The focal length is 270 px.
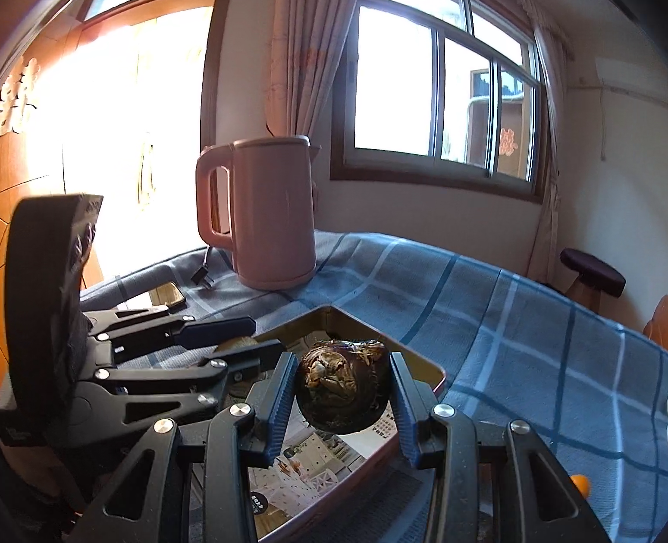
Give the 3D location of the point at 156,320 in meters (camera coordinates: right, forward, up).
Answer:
(-0.115, 0.141, -0.029)

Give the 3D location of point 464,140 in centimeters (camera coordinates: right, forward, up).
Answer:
(80.1, 136.4, 83.2)

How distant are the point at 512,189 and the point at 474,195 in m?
0.435

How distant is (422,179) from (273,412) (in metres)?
1.375

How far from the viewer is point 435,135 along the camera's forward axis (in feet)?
4.055

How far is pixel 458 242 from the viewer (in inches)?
59.44

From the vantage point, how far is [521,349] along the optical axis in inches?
9.98

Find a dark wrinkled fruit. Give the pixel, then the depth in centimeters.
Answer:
(342, 388), 9.1 centimeters

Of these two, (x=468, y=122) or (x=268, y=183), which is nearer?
(x=268, y=183)

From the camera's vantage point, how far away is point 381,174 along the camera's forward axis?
117.7cm

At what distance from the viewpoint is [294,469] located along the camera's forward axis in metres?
0.152

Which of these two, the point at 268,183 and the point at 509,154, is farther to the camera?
the point at 509,154

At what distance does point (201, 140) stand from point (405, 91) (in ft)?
3.336

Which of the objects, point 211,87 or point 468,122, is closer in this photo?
point 211,87

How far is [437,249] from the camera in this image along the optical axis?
40.7 centimetres

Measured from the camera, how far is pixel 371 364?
98 mm

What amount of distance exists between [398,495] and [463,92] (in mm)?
1837

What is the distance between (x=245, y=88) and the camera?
2.705 ft
